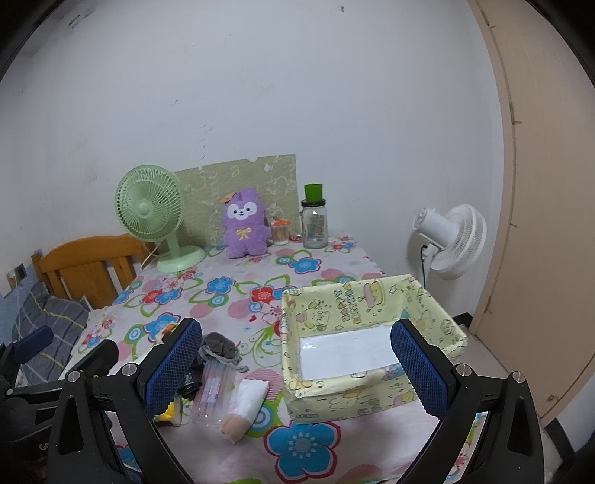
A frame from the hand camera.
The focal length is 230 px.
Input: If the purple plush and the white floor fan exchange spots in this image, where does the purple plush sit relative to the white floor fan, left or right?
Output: right
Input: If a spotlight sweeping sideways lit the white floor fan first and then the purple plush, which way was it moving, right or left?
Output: left
